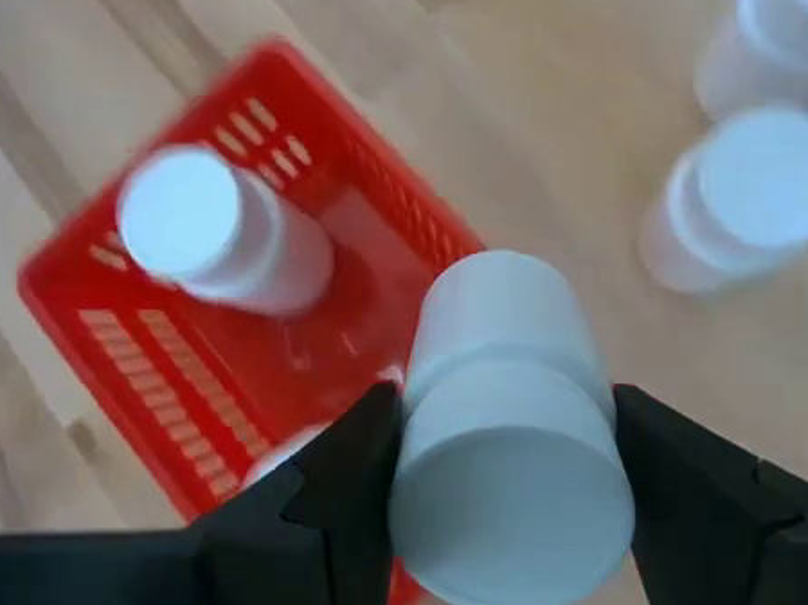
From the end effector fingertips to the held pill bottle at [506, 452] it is 3.4 cm.
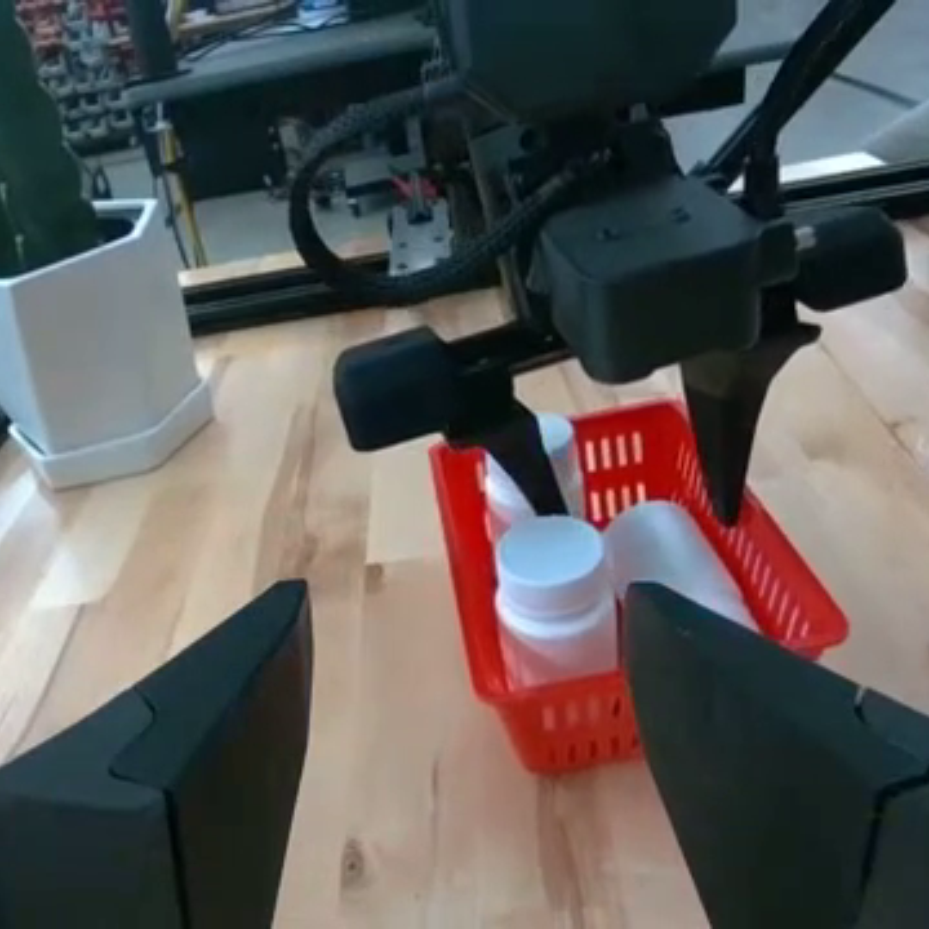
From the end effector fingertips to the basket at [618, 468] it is 29.5 cm.
